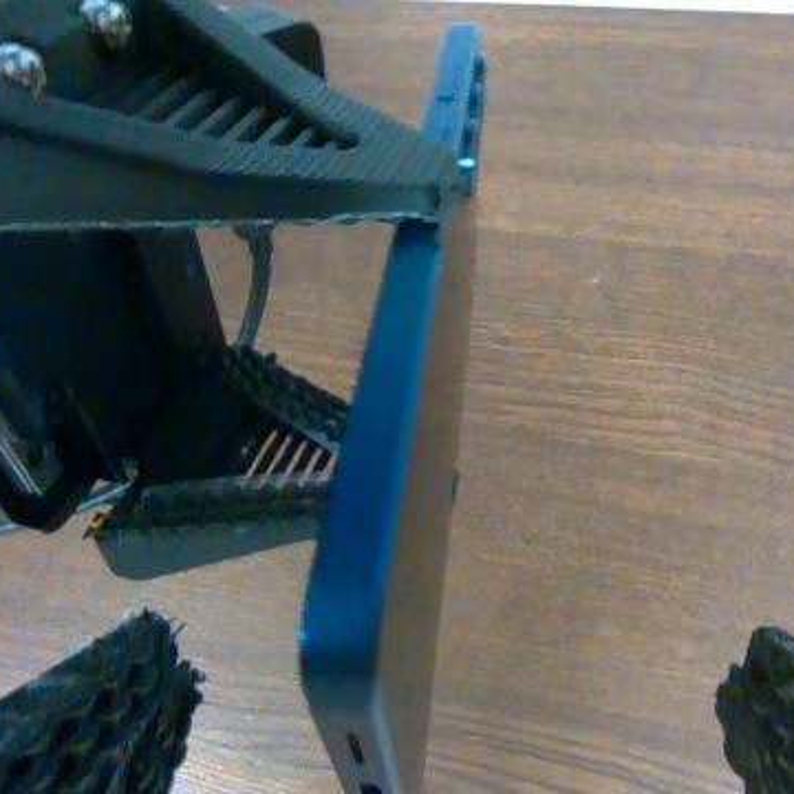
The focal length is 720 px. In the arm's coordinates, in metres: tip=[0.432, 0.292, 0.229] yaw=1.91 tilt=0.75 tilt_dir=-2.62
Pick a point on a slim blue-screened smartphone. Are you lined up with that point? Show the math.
Slim blue-screened smartphone: at (409, 442)
Going straight down, the gripper lands at: (462, 657)
Offset right in the picture ≈ -0.003 m
Offset up in the picture ≈ 0.024 m
Picture right, in the arm's axes = (cos(yaw), sin(yaw)) = (cos(1.91), sin(1.91)) = (-0.333, 0.943)
Picture up, in the arm's axes = (-sin(yaw), cos(yaw)) = (-0.943, -0.333)
Move = offset right · picture right + offset up · picture up = -0.003 · (-0.333, 0.943) + 0.024 · (-0.943, -0.333) = (-0.022, -0.011) m
Goal = tip + move = (0.432, 0.292) + (-0.022, -0.011) = (0.410, 0.281) m
Distance to move = √((-0.022)² + (-0.011)²) = 0.025 m
Lined up (within 0.02 m)? 0.025 ≥ 0.02, so no
